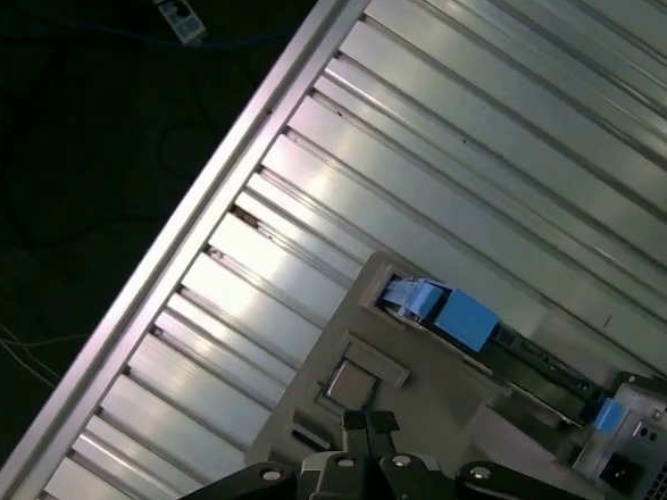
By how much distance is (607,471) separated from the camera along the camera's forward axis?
1.139ft

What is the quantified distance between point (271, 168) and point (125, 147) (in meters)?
0.98

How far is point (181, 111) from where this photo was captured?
3.988 ft

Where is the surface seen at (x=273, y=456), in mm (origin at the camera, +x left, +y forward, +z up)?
(48, 358, -165)

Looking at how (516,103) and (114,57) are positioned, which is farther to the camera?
(114,57)

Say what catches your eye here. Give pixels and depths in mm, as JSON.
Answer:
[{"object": "disk", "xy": [465, 318], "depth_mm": 218}, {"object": "dark floor", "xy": [78, 150], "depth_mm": 1199}]

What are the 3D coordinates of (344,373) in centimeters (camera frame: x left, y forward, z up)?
(-0.9, 35.7, -9.8)

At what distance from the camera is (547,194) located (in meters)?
0.39

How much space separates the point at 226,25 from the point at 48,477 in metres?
1.19

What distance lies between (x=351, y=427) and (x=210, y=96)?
1224 mm

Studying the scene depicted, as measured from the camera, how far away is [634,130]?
394 mm

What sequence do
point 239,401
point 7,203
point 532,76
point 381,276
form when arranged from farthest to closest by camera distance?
point 7,203 > point 532,76 > point 239,401 > point 381,276

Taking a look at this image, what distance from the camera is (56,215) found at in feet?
3.90

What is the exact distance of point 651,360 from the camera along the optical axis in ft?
1.25

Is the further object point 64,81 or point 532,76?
point 64,81

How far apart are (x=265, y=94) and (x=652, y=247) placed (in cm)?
36.1

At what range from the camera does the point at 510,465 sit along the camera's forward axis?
0.919 feet

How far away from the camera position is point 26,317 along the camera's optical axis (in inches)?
46.33
